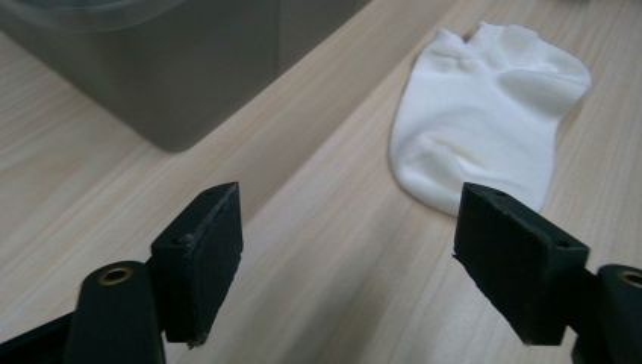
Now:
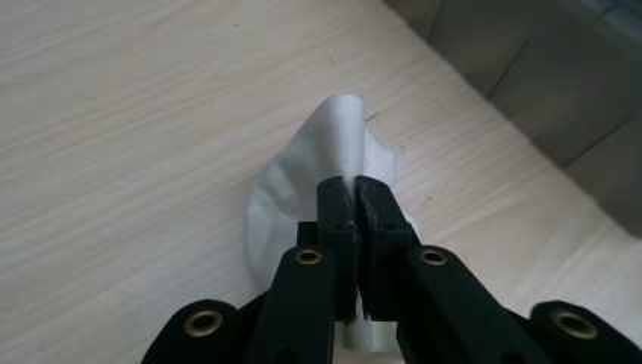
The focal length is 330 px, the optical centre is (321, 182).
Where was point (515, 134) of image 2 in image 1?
[57, 81]
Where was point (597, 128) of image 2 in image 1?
[41, 43]
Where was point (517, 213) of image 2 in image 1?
[26, 166]
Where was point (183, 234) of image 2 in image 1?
out of view
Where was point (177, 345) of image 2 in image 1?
on the gripper
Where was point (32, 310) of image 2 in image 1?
out of view
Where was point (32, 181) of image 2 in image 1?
out of view
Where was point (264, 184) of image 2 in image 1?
out of view
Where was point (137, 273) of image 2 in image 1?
out of view
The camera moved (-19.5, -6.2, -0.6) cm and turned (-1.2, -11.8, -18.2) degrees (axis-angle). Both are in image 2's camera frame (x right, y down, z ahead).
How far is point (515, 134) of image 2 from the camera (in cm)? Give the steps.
Match in image 1: (57, 81)
Lens distortion: small
Corrected for the turn = (57, 81) rotated by (1.2, 11.8, 18.2) degrees = (190, 26)
Shift in x = 190 - 515 = -325 px
Pixels from centre = 190 - 321 = -131 px
Depth = (focal length × move right - pixels from centre × move ahead) / shift = (330 × (-19.5) - (-131) × (-0.6)) / (-325) = (-6435 - 78.6) / (-325) = -6513.6 / (-325) = 20.0 cm
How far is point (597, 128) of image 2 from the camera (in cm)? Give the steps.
Match in image 1: (41, 43)
Lens distortion: small
Corrected for the turn = (41, 43) rotated by (1.2, 11.8, 18.2) degrees = (188, -10)
Shift in x = 188 - 597 = -409 px
Pixels from centre = 188 - 321 = -133 px
Depth = (focal length × move right - pixels from centre × move ahead) / shift = (330 × (-19.5) - (-133) × (-0.6)) / (-409) = (-6435 - 79.8) / (-409) = -6514.8 / (-409) = 15.9 cm
